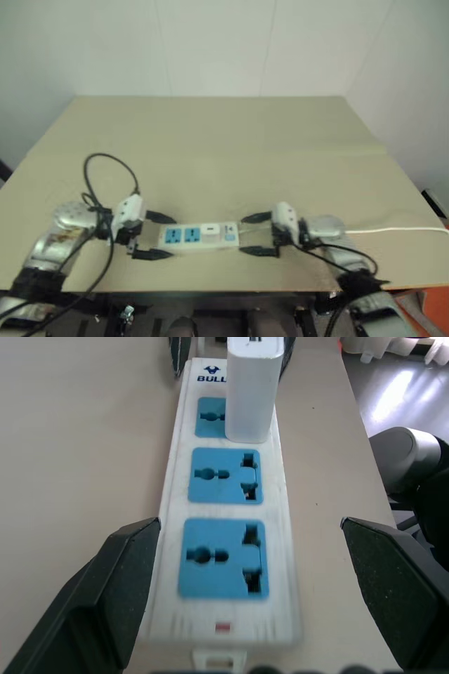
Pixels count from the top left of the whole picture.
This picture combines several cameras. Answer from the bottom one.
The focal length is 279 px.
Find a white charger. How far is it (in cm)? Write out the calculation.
Location: (254, 386)
Edge pixels: (227, 388), (276, 390)
Size in the image = sqrt((276 - 227)^2 + (390 - 388)^2) = 49 px
Physical size ≈ 2.1 cm
Distance = focal length * physical size / size in the image = 279 * 2.1 / 49 = 12.0 cm
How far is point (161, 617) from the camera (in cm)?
9.5
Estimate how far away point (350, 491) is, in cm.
17.1
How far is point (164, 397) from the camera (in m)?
0.206
